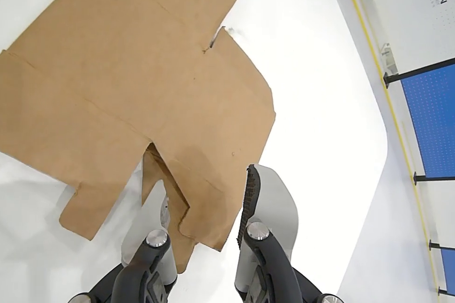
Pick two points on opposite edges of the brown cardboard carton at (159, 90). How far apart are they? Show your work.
Physical size: about 17.1 cm
Edge pixels: (25, 31), (266, 138)
Apparent size = sqrt((266 - 25)^2 + (138 - 31)^2) = 264 px
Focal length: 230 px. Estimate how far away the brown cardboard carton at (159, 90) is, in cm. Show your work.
Distance from the camera = focal length * physical size / apparent size = 230 * 17.1 / 264 = 14.9 cm
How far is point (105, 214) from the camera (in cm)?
12.9
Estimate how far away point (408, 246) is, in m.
2.46
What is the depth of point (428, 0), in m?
1.61
